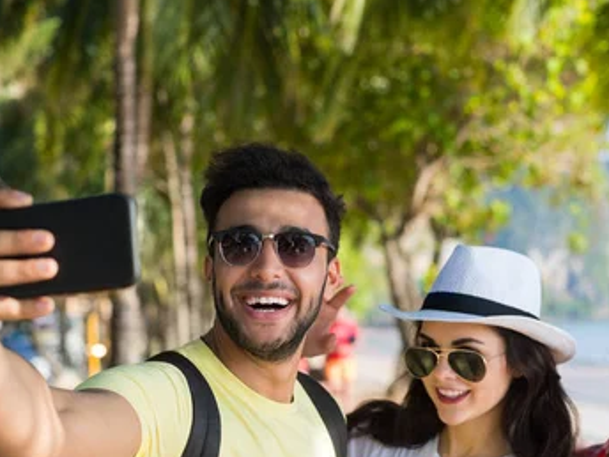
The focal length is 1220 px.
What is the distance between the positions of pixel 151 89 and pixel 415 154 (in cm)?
459

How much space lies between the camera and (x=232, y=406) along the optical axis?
8.43 ft

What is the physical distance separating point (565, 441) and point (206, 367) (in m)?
0.95

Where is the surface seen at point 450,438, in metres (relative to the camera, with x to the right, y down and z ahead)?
(0.37, 0.53, 3.08)

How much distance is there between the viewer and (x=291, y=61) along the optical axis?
1510cm

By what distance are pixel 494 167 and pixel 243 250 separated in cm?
1886

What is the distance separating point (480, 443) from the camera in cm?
304

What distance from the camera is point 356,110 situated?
20.6 metres

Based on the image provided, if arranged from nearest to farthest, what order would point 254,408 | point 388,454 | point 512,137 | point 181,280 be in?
point 254,408, point 388,454, point 512,137, point 181,280

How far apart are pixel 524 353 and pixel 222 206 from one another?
87 cm

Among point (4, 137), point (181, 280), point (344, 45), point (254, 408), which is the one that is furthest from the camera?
point (4, 137)

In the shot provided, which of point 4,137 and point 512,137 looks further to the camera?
point 4,137

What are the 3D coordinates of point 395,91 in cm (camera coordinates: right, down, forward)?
(150, -225, 2003)

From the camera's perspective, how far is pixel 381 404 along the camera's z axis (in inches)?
130

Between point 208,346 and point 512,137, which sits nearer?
point 208,346

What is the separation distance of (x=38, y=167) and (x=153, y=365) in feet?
98.2

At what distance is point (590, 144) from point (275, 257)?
18.3m

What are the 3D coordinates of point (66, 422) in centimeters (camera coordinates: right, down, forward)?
(-40, 33, 208)

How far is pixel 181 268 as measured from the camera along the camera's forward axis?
2441 centimetres

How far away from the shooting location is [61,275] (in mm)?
1697

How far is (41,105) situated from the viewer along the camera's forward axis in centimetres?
2796

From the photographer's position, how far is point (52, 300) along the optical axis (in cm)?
172

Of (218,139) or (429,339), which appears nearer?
(429,339)
